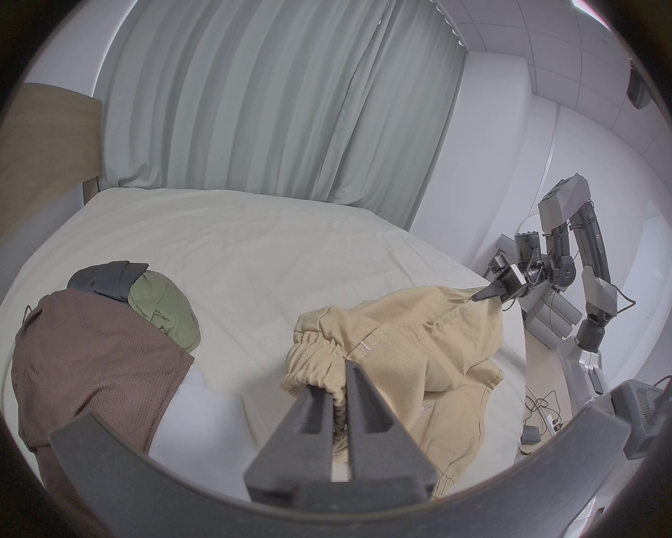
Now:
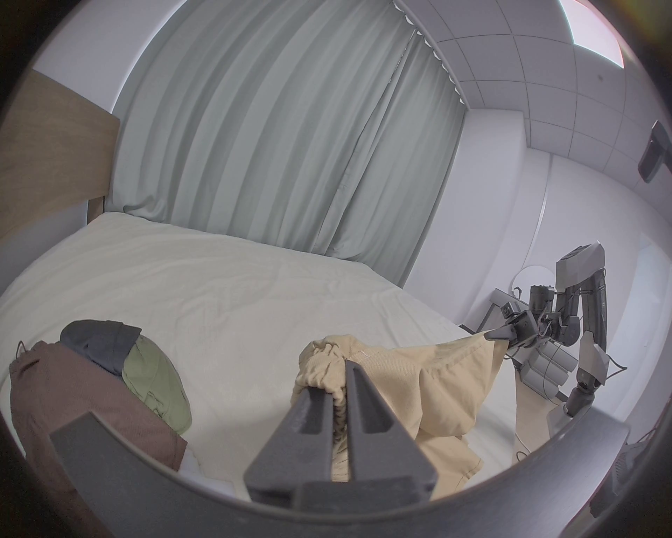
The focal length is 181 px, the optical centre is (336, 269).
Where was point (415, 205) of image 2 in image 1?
[417, 147]
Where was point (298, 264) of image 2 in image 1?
[300, 208]
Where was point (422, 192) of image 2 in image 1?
[423, 135]
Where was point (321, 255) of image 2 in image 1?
[322, 202]
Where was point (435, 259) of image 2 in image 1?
[440, 204]
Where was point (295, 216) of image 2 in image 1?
[292, 163]
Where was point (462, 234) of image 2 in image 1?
[466, 178]
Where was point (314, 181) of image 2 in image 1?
[309, 126]
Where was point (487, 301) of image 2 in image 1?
[493, 247]
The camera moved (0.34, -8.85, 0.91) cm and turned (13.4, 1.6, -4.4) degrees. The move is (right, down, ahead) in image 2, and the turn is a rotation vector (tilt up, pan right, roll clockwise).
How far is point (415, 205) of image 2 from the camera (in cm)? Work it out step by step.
In image 1: (417, 147)
Lens distortion: too large to triangulate
Depth ~ 177.3 cm
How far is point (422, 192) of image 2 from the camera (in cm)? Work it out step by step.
In image 1: (423, 135)
Lens distortion: too large to triangulate
Depth ~ 174.9 cm
